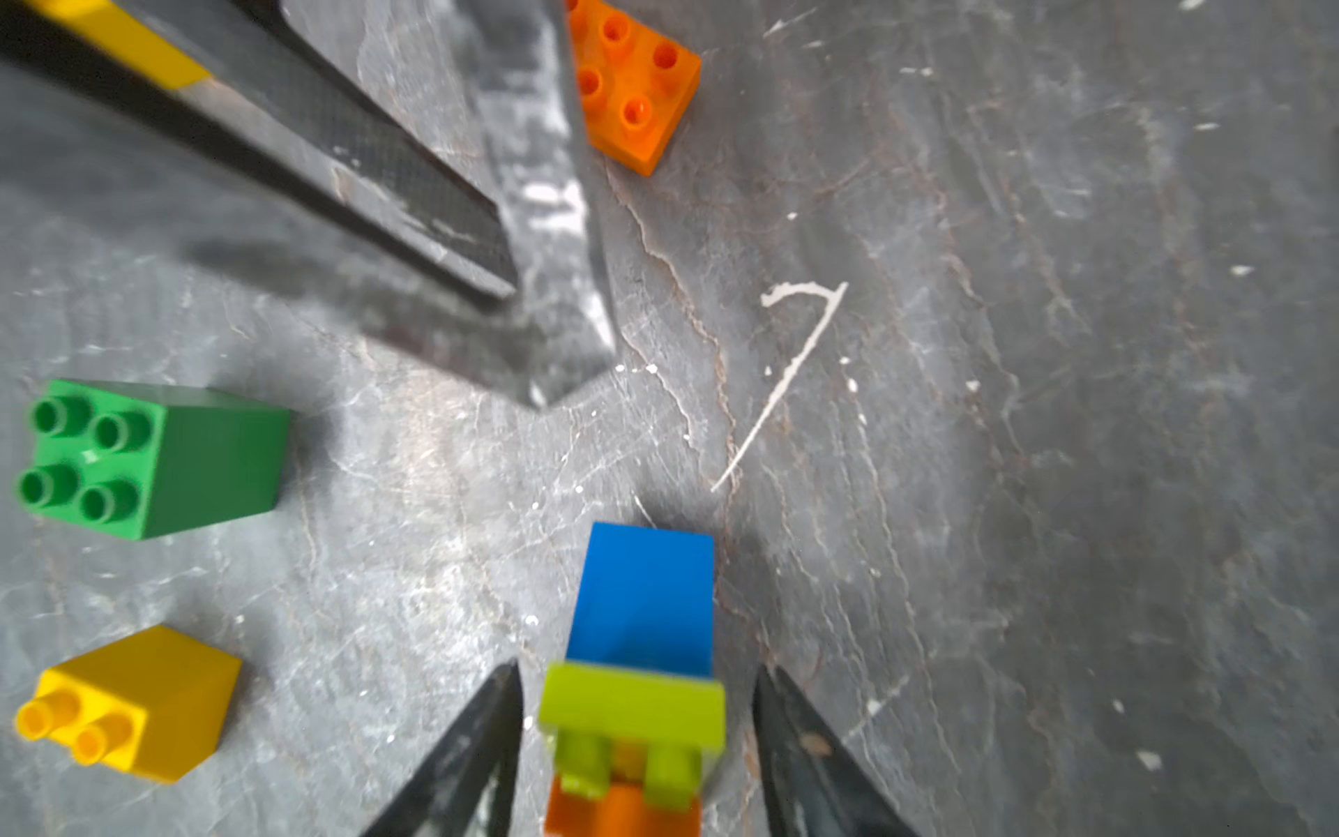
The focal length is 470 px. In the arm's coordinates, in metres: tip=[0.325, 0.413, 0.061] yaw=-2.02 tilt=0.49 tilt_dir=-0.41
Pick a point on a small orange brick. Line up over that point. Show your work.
Small orange brick: pixel (639, 74)
Where the gripper would land: (648, 688)
Gap right in the picture ≈ -0.004 m
Gap up in the picture ≈ 0.144 m
Picture right, in the arm's axes = (cos(yaw), sin(yaw)) = (cos(-2.02), sin(-2.02)) = (-0.434, -0.901)
Picture up, in the arm's axes = (-sin(yaw), cos(yaw)) = (0.901, -0.434)
Move = gap right * picture right + gap up * picture up = -0.004 * (-0.434, -0.901) + 0.144 * (0.901, -0.434) = (0.131, -0.059) m
New position = tip + move = (0.325, 0.413) + (0.131, -0.059) = (0.456, 0.354) m
Distance to move = sqrt(0.131^2 + (-0.059)^2) = 0.144 m
Lined up already (within 0.02 m)? 0.144 >= 0.02, so no
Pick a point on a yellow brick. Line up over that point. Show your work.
Yellow brick: pixel (132, 704)
Where the gripper would land: (648, 688)
Gap right in the picture ≈ -0.140 m
Gap up in the picture ≈ -0.021 m
Picture right, in the arm's axes = (cos(yaw), sin(yaw)) = (cos(-2.02), sin(-2.02)) = (-0.434, -0.901)
Picture up, in the arm's axes = (-sin(yaw), cos(yaw)) = (0.901, -0.434)
Move = gap right * picture right + gap up * picture up = -0.140 * (-0.434, -0.901) + (-0.021) * (0.901, -0.434) = (0.042, 0.135) m
New position = tip + move = (0.325, 0.413) + (0.042, 0.135) = (0.367, 0.548) m
Distance to move = sqrt(0.042^2 + 0.135^2) = 0.141 m
Lined up already (within 0.02 m)? 0.141 >= 0.02, so no
